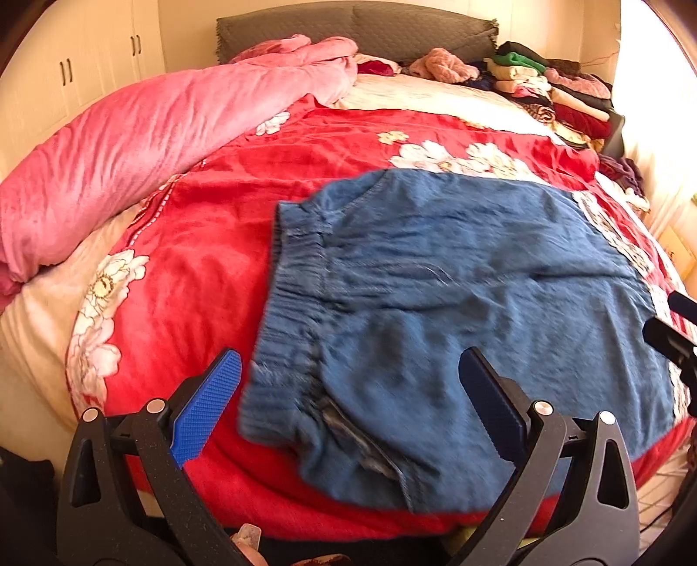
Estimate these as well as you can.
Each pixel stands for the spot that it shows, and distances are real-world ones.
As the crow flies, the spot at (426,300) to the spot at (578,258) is 20 cm.
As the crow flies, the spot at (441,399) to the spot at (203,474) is 15 cm.
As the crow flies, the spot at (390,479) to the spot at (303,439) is 5 cm.
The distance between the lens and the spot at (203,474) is 11 cm.
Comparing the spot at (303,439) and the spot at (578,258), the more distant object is the spot at (578,258).
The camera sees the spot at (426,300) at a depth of 18 cm.
